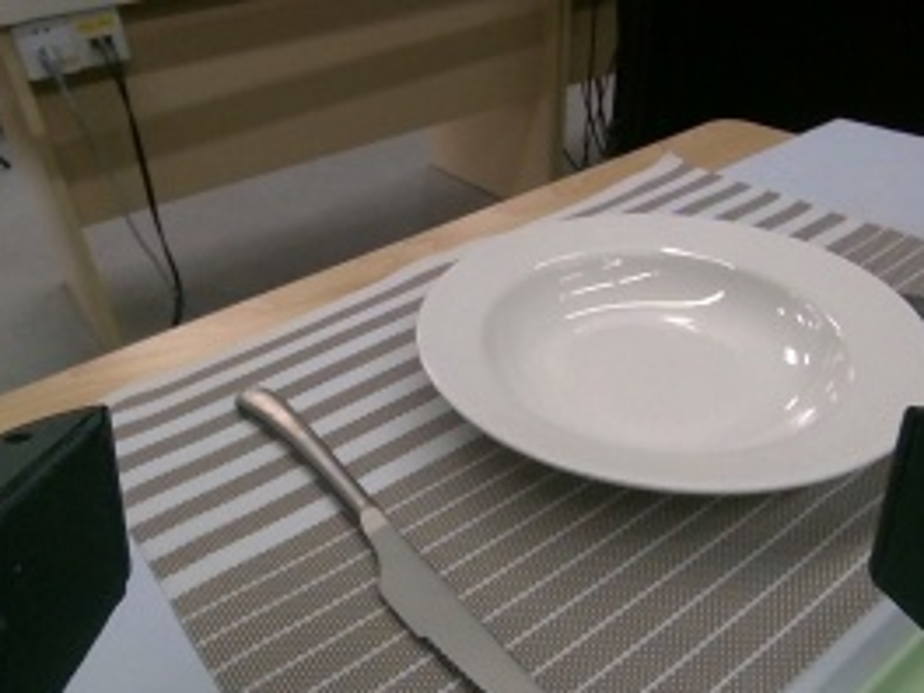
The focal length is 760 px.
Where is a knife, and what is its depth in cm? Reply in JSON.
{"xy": [418, 586], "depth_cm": 26.7}
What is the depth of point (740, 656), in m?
0.238
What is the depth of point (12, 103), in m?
1.356
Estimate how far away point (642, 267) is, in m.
0.390
